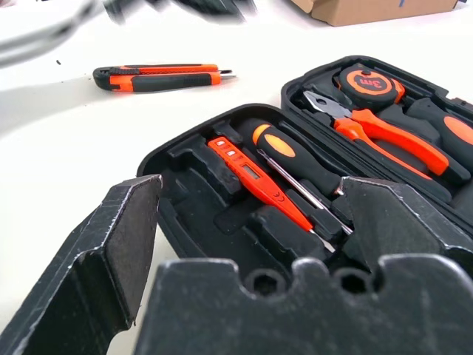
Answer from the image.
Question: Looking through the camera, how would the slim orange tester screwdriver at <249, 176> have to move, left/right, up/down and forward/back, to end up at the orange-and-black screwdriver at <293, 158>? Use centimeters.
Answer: right: 3.5 / up: 1.4 / forward: 0.9

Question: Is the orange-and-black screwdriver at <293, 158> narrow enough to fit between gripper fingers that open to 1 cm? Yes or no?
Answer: no

